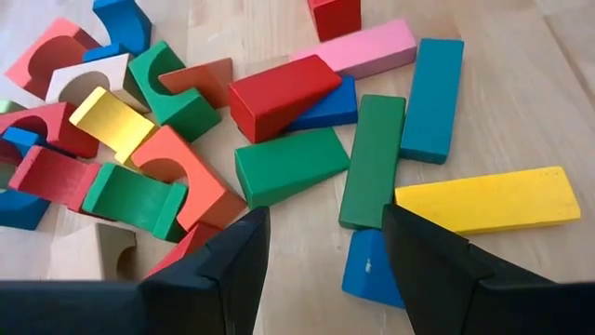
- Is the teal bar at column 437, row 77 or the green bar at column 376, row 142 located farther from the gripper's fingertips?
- the teal bar
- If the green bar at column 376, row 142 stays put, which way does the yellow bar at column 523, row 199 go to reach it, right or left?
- left
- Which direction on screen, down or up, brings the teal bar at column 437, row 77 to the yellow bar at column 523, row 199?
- down
